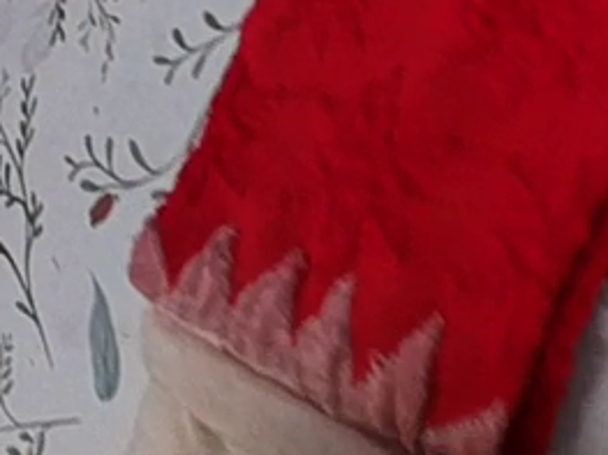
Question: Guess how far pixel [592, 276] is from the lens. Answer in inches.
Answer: 4 in

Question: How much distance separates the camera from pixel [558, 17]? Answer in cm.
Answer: 10 cm

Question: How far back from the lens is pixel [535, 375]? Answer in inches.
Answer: 4 in

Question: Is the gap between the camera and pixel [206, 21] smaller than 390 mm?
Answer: Yes

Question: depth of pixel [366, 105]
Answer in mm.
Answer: 125 mm

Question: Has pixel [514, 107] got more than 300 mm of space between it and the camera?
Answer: No

